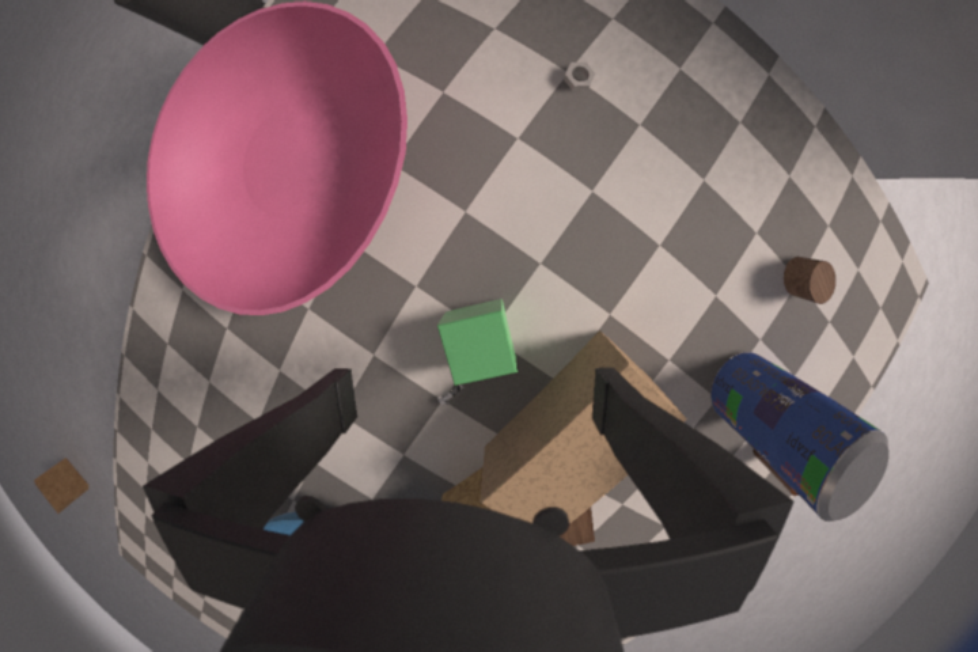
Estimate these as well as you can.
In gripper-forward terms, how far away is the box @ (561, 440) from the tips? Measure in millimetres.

38

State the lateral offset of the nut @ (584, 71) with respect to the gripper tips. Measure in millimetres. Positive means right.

62

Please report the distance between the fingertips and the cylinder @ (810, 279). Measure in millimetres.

230

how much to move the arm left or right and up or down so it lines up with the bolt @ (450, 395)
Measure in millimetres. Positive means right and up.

(-20, -41)

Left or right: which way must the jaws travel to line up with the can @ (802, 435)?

right

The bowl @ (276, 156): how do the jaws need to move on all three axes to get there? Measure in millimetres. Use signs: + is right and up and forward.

(-134, 118, 95)

